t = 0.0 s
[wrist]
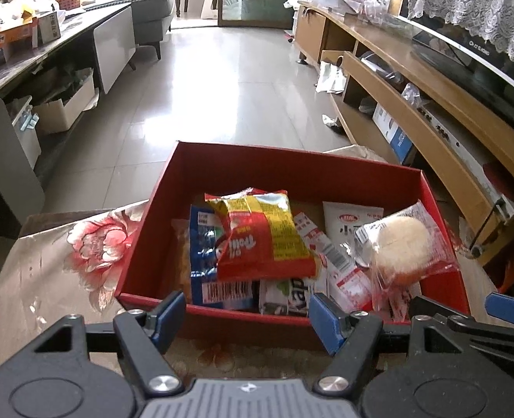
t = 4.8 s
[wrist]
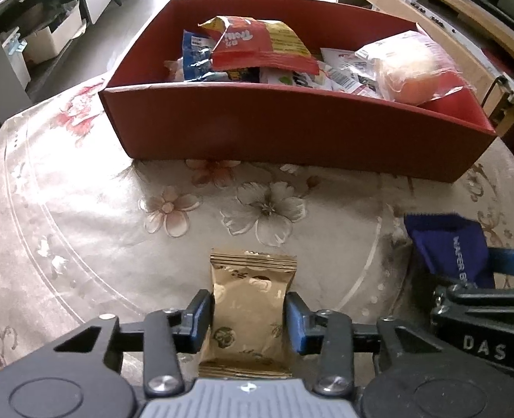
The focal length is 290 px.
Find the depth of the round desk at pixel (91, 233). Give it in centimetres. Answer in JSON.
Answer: {"estimate_cm": 17.2}
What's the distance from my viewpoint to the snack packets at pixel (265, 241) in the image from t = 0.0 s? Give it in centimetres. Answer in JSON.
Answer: {"estimate_cm": 20.4}
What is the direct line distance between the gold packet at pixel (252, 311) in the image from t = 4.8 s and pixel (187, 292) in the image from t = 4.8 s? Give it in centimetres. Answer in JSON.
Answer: {"estimate_cm": 4.4}
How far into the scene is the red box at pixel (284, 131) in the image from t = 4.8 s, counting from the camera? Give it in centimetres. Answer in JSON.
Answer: {"estimate_cm": 17.6}
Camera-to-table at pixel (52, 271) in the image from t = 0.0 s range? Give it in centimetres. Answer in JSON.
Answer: {"estimate_cm": 23.9}
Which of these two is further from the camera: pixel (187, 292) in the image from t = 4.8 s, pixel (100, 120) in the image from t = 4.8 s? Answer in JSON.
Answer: {"estimate": "pixel (100, 120) in the image from t = 4.8 s"}
